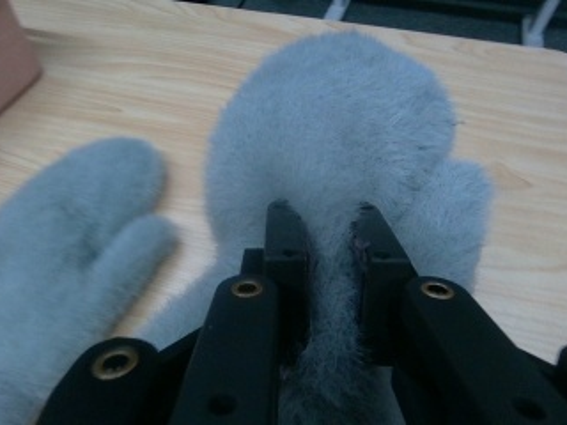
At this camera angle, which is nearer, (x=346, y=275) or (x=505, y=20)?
(x=346, y=275)

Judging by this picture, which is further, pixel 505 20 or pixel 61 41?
pixel 505 20

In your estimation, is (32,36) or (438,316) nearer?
(438,316)

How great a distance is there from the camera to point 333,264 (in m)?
0.096

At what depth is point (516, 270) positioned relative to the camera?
0.237 meters

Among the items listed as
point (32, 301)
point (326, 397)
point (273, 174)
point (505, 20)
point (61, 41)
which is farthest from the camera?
point (505, 20)

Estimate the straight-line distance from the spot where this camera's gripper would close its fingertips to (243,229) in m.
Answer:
0.027

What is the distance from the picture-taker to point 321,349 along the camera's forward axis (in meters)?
0.085

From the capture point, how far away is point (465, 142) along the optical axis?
302mm

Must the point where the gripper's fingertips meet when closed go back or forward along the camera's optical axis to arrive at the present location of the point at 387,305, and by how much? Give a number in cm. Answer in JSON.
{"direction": "back", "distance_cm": 3.5}

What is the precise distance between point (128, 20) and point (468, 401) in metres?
0.480

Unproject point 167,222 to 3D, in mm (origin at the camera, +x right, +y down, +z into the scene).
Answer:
(-72, 6, 239)

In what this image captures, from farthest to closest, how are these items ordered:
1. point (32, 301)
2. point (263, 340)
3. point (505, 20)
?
point (505, 20)
point (32, 301)
point (263, 340)

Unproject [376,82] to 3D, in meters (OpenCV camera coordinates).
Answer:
(0.031, -0.044, 0.130)

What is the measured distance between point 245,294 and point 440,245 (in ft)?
0.236

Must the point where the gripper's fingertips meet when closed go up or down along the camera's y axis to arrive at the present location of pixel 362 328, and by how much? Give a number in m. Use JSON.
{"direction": "down", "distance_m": 0.018}

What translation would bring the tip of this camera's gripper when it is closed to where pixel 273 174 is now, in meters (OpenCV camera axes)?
(-0.011, -0.019, 0.012)

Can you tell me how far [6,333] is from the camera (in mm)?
189

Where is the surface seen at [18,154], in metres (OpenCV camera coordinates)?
(-0.208, -0.045, 0.299)

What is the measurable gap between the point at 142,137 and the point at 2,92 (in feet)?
0.428

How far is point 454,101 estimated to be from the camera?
331 mm

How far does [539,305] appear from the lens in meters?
0.224

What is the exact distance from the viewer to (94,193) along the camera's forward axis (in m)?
0.240

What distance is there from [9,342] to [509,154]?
343 mm

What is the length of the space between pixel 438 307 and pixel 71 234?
21.5 cm

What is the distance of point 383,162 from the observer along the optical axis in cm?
11.8

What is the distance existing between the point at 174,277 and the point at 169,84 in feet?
0.652
